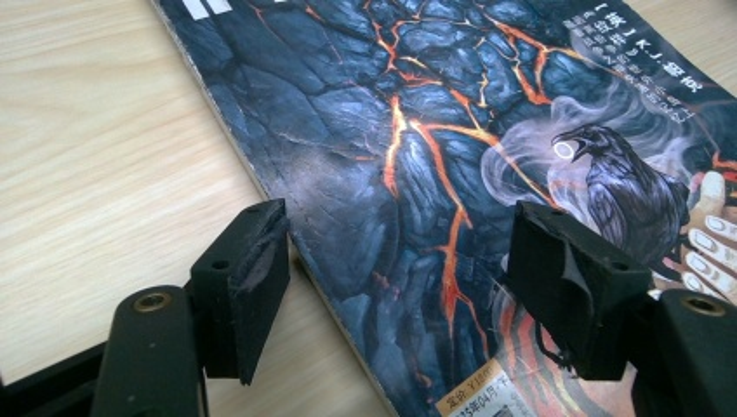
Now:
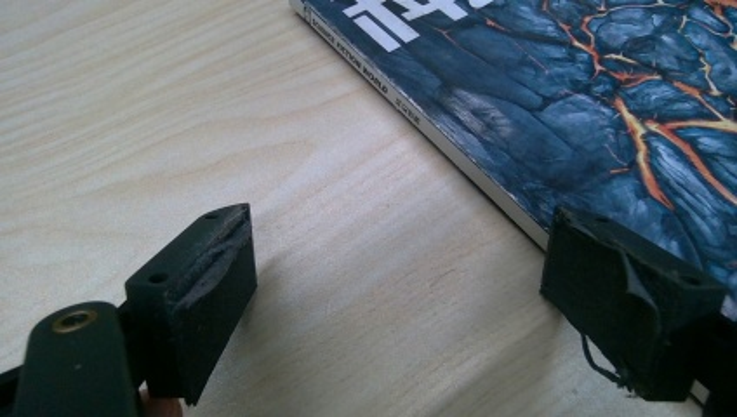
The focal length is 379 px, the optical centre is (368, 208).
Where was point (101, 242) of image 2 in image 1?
[30, 114]
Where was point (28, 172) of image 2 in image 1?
out of view
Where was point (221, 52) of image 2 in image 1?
out of view
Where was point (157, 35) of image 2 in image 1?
out of view
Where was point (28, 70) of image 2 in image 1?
out of view
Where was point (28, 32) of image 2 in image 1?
out of view
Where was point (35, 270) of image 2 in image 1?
out of view
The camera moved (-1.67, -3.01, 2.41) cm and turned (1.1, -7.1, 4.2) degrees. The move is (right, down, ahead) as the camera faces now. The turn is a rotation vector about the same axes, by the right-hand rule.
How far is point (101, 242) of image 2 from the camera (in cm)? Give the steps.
Match in image 1: (30, 114)
Lens distortion: small
Without the rotation = (30, 114) rotated by (-1.1, 7.1, -4.2) degrees = (102, 151)
Disparity in y = 151 - 242 = -91 px
Pixels from centre = 151 - 208 = -57 px
Depth = (focal length × move down - pixels from centre × move ahead) / disparity = (379 × (-3.01) - (-57) × 2.41) / (-91) = (-1140.79 - (-137.37)) / (-91) = -1003.42 / (-91) = 11.0 cm
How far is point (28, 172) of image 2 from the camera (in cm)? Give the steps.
Match in image 1: out of view, so can't triangulate
Depth ≈ 12.1 cm
